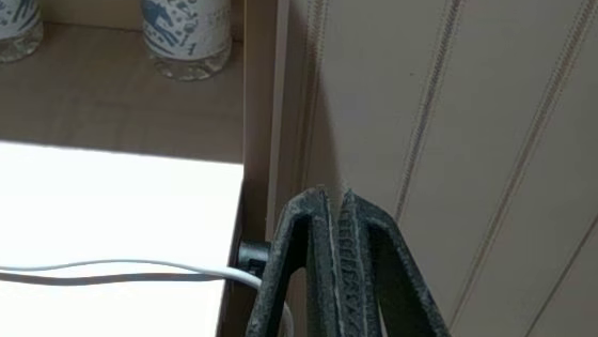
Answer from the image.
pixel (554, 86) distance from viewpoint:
67 centimeters
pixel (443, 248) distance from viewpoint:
84 centimeters
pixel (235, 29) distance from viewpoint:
56 centimeters
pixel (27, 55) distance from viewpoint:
55 centimeters
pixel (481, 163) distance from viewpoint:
74 centimeters
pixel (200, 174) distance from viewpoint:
46 centimeters
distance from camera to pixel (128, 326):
37 centimeters
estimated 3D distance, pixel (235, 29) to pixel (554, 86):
31 centimeters
